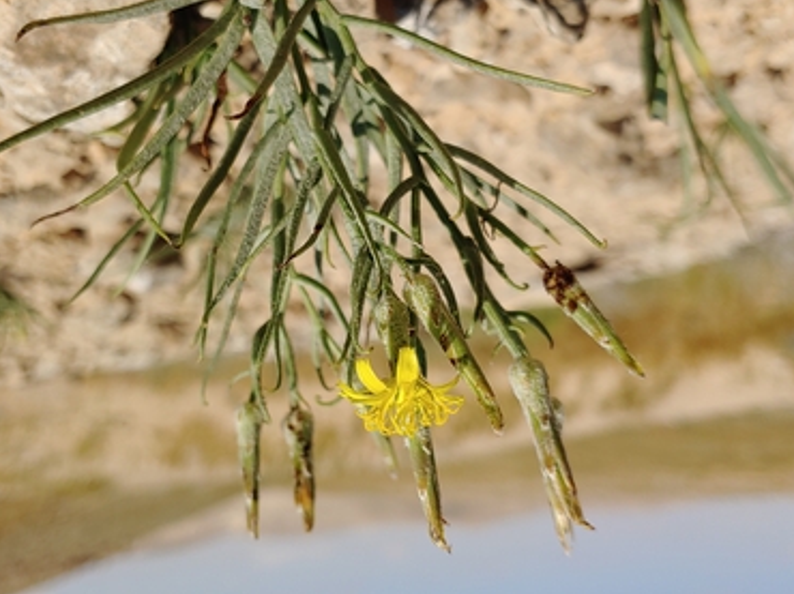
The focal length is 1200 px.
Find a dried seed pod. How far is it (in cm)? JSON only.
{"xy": [548, 444], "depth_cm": 20.0}
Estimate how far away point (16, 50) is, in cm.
25.3
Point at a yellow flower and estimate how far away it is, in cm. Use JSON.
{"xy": [400, 397], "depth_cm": 18.4}
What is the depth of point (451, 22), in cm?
28.4
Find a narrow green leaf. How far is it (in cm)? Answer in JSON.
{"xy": [84, 110], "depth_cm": 20.1}
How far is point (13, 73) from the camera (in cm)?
25.9
